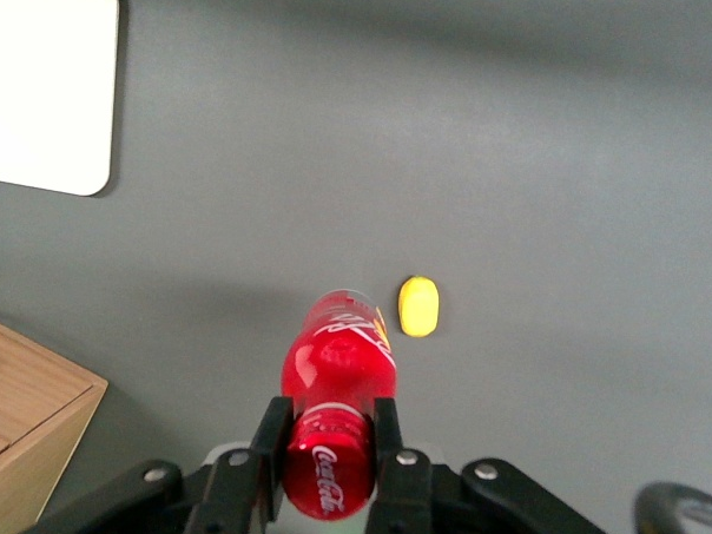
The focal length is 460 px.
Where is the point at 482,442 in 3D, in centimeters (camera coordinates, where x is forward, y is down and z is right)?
(66.0, 25.7, 18.5)

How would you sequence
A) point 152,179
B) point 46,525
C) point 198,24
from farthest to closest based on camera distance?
1. point 152,179
2. point 198,24
3. point 46,525

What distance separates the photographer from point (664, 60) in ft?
1.808

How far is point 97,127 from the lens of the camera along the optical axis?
22.51 inches

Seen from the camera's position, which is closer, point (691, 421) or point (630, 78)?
point (630, 78)

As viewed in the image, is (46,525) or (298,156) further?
(298,156)

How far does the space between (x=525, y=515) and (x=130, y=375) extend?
0.670 meters

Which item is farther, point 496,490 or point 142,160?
point 142,160

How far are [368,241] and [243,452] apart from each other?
0.496 m

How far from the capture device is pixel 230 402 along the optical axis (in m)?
0.651

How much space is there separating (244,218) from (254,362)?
0.202 m

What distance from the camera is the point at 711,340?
62.4 centimetres

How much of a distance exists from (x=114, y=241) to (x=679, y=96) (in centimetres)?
74.8

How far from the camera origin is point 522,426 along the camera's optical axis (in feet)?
2.146

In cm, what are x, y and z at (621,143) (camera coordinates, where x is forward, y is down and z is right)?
(57.2, -15.7, 33.7)

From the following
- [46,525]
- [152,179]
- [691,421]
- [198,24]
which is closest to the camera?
[46,525]

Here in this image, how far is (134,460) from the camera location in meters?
0.672

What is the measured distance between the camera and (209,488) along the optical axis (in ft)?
0.317

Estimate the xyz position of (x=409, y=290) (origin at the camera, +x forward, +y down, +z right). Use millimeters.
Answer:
(576, 30, 68)

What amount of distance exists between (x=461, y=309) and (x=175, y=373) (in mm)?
412

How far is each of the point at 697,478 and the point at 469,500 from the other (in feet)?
2.595

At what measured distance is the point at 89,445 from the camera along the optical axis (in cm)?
66.8

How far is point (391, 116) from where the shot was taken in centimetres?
56.8
